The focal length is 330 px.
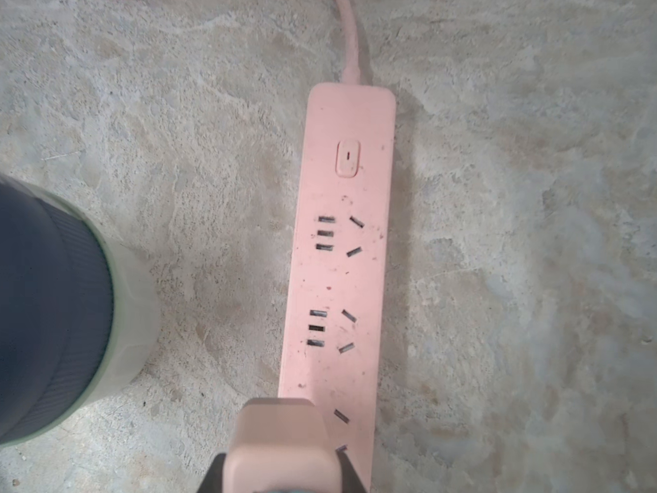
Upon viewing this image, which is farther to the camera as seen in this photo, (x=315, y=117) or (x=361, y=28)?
(x=361, y=28)

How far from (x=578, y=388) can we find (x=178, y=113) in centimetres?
27.1

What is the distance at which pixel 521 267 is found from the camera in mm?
207

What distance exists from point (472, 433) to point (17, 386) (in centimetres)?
20.1

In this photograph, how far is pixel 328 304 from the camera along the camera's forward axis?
0.545ft

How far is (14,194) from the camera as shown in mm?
86

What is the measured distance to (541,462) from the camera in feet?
0.60

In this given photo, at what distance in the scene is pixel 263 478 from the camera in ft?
0.22

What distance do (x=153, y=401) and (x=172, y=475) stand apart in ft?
0.12

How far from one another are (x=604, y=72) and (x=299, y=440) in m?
0.28

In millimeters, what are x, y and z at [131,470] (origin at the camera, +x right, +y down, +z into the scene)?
(-105, 112, 153)

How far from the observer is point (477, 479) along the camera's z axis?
0.18m

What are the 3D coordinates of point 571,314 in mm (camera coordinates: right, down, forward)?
(132, 37, 205)

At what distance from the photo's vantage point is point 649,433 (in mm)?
196

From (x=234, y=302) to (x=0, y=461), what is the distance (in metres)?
0.15

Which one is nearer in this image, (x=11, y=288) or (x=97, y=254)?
(x=11, y=288)

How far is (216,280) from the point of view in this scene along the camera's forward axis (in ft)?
0.59

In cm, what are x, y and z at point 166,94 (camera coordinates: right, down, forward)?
(-10.3, -8.8, 20.3)

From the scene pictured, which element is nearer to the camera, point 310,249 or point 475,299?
point 310,249

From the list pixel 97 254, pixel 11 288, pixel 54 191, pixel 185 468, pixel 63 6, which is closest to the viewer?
pixel 11 288

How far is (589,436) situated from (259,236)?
0.20 meters

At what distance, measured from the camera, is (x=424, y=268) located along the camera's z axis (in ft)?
0.65

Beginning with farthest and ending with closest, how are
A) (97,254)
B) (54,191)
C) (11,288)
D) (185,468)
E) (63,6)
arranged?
(63,6)
(54,191)
(185,468)
(97,254)
(11,288)
